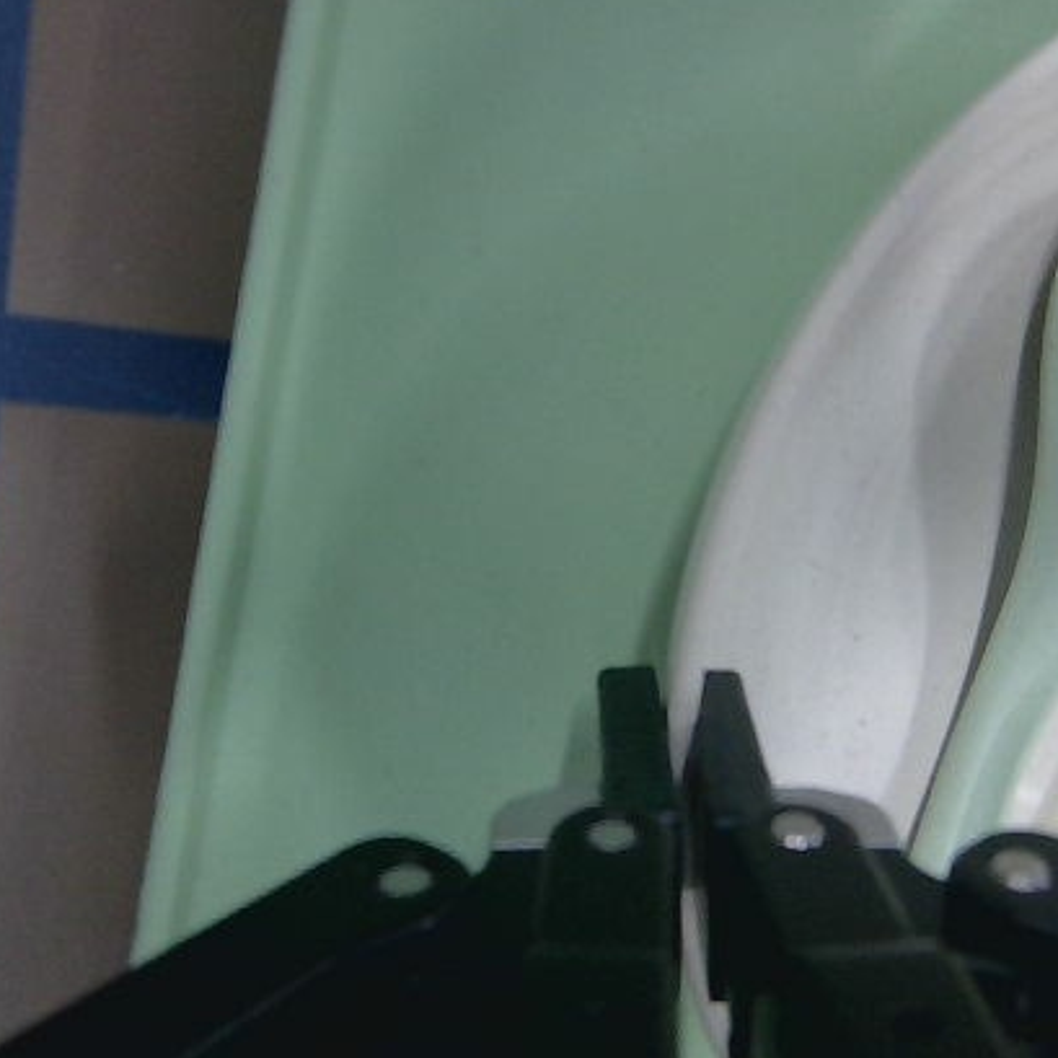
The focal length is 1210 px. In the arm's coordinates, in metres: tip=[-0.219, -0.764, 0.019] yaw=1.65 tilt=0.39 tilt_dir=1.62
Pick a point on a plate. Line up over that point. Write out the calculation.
Plate: at (849, 539)
Spot straight below the gripper: (672, 752)
Gap right in the image ≈ 0.032 m
Gap up in the image ≈ 0.024 m
Image right, in the arm's axes = (cos(yaw), sin(yaw)) = (cos(1.65), sin(1.65)) = (-0.079, 0.997)
Image up, in the arm's axes = (-sin(yaw), cos(yaw)) = (-0.997, -0.079)
Move = gap right × image right + gap up × image up = 0.032 × (-0.079, 0.997) + 0.024 × (-0.997, -0.079) = (-0.026, 0.030) m
Target = tip + move = (-0.219, -0.764) + (-0.026, 0.030) = (-0.245, -0.734) m
Distance to move = √((-0.026)² + 0.030²) = 0.040 m
Lined up before moving (within 0.02 m)? 0.040 ≥ 0.02, so no
